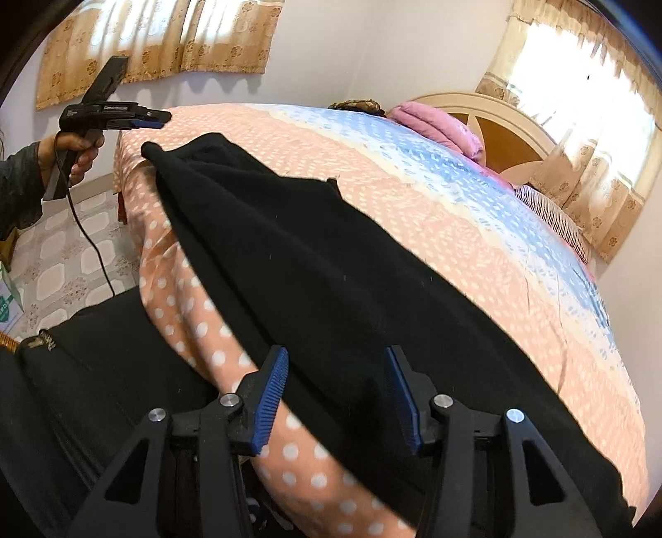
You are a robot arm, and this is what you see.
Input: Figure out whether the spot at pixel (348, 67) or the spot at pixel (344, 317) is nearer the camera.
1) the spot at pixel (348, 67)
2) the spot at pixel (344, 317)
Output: 2
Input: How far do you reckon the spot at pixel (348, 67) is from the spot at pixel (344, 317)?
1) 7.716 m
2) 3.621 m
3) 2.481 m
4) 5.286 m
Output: 3
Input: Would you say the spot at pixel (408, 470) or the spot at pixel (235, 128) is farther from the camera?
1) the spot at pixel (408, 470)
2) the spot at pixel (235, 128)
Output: 2
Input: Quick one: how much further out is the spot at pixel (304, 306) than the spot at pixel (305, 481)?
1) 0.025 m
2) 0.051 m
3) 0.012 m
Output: 2
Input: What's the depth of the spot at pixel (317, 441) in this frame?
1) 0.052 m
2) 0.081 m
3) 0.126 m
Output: 3
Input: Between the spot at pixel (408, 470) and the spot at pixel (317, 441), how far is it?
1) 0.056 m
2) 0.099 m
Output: 1
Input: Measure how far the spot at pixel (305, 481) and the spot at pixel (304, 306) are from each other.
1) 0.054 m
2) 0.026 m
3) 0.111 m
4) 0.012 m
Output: 3
